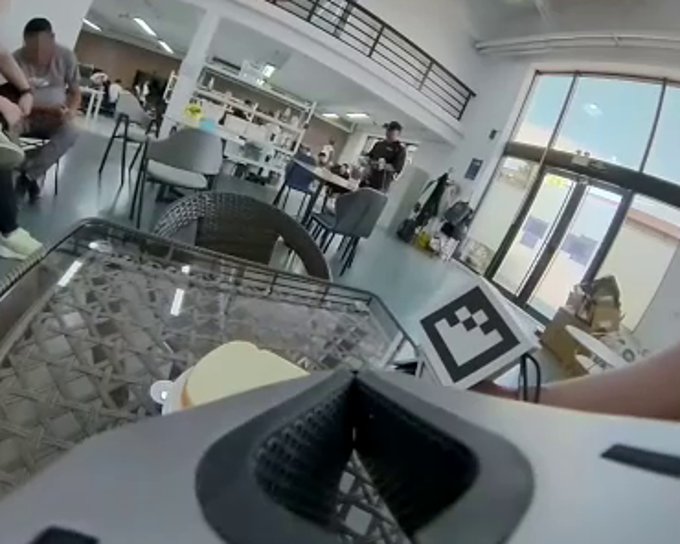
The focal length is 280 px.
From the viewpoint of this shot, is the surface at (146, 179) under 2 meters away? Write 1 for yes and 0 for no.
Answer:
1
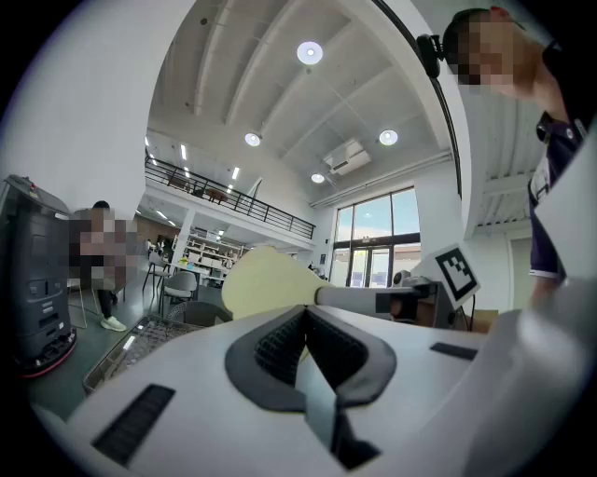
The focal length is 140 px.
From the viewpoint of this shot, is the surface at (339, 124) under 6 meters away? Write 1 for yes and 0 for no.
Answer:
1
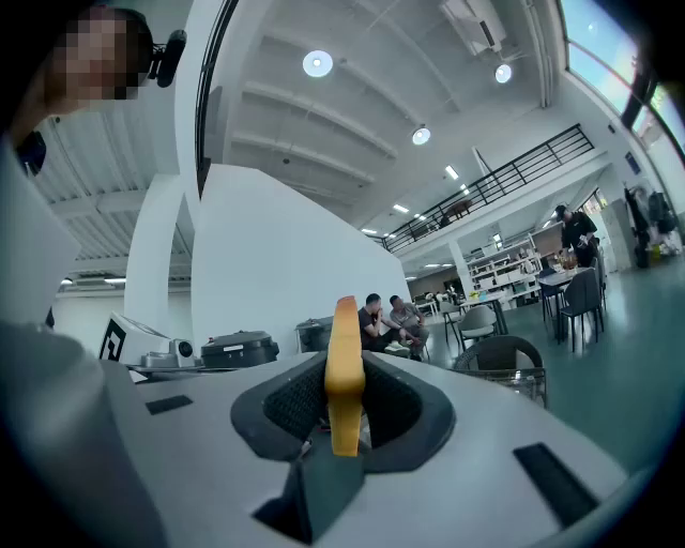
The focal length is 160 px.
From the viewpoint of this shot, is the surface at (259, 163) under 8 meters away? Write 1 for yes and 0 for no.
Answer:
1
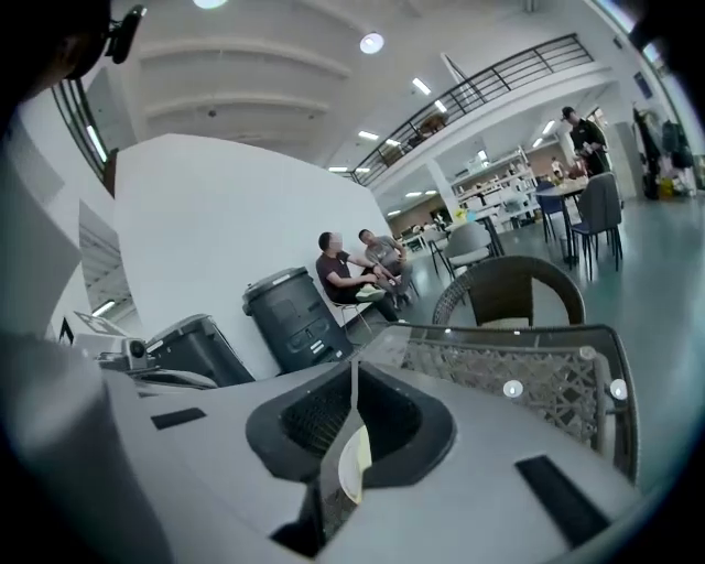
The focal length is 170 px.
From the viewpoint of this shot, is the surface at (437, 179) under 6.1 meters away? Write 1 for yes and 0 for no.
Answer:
1
